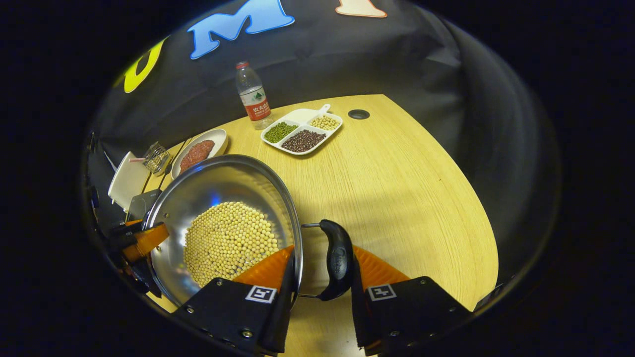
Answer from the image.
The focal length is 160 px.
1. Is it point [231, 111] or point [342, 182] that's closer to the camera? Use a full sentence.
For point [231, 111] versus point [342, 182], closer to the camera is point [342, 182].
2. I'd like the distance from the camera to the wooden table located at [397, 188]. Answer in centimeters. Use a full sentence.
The camera sees the wooden table located at [397, 188] at a depth of 21.7 cm.
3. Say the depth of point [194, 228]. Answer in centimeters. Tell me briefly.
From the lens, point [194, 228] is about 19.8 cm away.
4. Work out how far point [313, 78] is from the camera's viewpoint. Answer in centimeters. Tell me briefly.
The camera is separated from point [313, 78] by 39.1 cm.
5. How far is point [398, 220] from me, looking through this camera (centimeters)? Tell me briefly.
Point [398, 220] has a depth from the camera of 18.7 cm.
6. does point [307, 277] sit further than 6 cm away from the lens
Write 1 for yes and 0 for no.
1
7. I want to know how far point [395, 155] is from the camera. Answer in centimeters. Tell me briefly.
The range from the camera to point [395, 155] is 25.7 cm.
